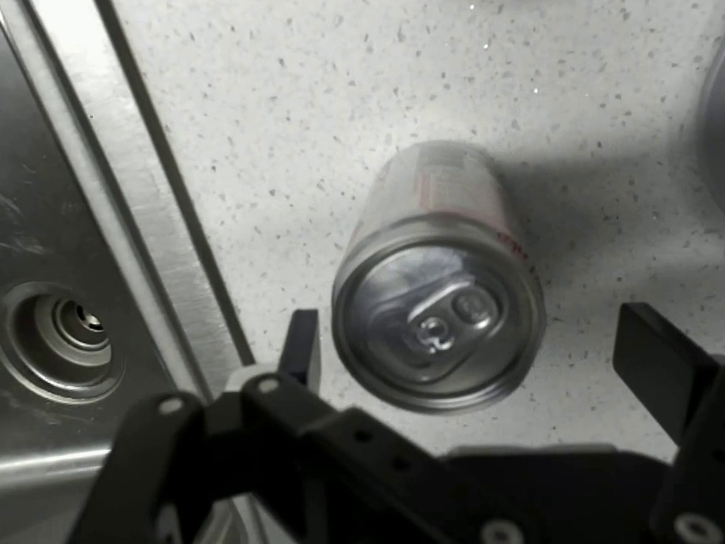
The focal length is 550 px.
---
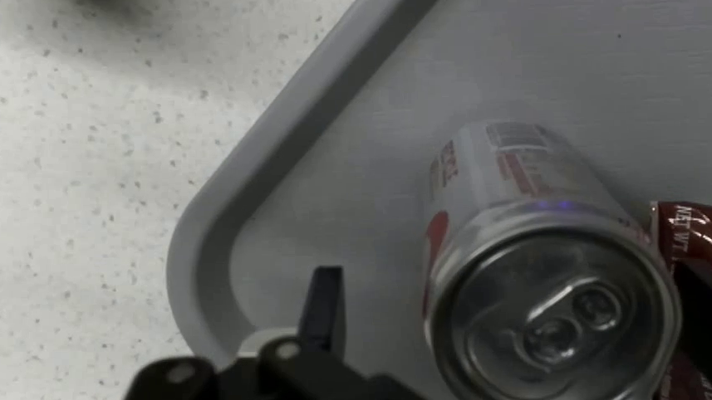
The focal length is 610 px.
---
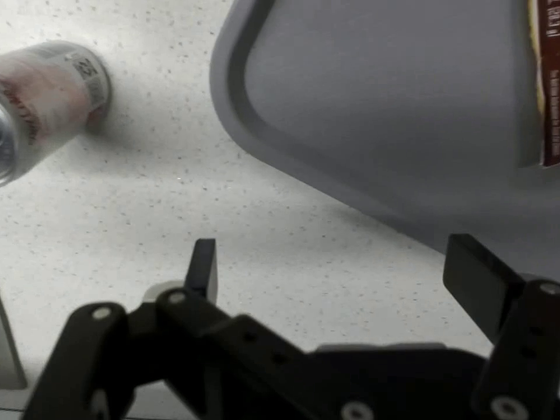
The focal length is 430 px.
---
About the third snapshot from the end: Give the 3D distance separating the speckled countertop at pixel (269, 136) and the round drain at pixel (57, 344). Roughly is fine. 37 centimetres
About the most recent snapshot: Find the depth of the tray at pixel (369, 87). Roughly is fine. 27 centimetres
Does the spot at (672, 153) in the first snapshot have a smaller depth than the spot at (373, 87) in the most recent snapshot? Yes
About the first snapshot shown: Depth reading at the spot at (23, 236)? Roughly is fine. 42 centimetres
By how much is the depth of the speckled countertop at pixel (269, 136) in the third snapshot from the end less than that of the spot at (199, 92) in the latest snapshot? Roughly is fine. 5 centimetres
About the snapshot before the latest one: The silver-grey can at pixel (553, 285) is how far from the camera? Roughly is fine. 13 centimetres
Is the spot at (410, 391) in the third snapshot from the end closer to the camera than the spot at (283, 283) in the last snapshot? Yes
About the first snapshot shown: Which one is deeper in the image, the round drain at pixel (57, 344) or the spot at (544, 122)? The round drain at pixel (57, 344)
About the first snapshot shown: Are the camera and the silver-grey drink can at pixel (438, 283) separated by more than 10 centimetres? Yes
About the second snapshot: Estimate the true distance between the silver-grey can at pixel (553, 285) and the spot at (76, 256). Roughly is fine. 20 centimetres
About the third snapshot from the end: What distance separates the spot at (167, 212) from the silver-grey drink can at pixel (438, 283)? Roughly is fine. 16 centimetres
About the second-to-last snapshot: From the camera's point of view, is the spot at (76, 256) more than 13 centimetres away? Yes
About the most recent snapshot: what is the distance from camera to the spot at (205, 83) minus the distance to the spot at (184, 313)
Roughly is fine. 17 centimetres
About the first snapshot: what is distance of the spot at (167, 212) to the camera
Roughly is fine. 25 centimetres
